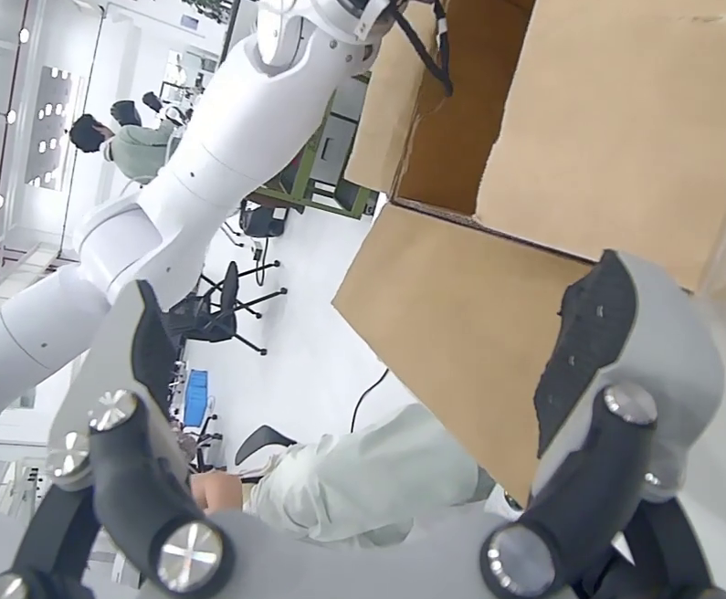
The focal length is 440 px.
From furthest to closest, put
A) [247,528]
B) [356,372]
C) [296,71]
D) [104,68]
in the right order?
[104,68] > [356,372] > [296,71] > [247,528]

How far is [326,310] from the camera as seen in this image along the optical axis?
253.8 centimetres

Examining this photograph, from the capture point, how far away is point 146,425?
0.08 meters

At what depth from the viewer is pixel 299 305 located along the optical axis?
2.92 m

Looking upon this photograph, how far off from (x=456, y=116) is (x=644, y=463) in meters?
0.46

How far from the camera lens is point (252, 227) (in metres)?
3.41

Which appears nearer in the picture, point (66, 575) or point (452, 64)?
point (66, 575)

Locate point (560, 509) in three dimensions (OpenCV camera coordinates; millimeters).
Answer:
(29, 31, 65)

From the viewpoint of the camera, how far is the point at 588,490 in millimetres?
66

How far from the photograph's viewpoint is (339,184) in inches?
83.69

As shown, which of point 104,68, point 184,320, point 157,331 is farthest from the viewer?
point 104,68

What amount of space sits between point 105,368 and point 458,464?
0.89 metres

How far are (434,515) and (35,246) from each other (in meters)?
6.60

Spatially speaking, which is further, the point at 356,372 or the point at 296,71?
the point at 356,372

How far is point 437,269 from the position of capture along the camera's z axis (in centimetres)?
33.2

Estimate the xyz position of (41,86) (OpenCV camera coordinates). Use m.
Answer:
(-4.170, -2.728, 5.232)

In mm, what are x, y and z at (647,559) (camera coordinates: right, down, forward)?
(49, 45, 74)

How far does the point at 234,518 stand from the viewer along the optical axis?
65 mm

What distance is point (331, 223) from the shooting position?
2.72 meters

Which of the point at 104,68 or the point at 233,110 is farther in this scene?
the point at 104,68

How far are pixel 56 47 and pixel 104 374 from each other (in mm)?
7172

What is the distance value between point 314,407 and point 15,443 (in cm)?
412.8

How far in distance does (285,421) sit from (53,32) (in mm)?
5893
